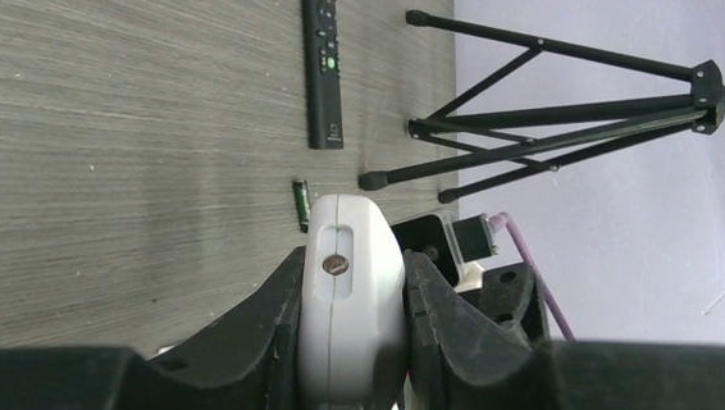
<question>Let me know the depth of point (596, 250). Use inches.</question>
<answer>About 29.1 in.</answer>
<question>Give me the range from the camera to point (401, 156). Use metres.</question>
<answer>About 0.615 m from the camera.</answer>
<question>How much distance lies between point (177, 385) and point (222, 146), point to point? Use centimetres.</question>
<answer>Just about 33.6 cm.</answer>
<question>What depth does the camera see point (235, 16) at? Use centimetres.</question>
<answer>Roughly 37.6 cm from the viewpoint.</answer>
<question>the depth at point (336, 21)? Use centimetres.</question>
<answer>Looks like 49.6 cm.</answer>
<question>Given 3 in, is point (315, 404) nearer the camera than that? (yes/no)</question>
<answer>No</answer>
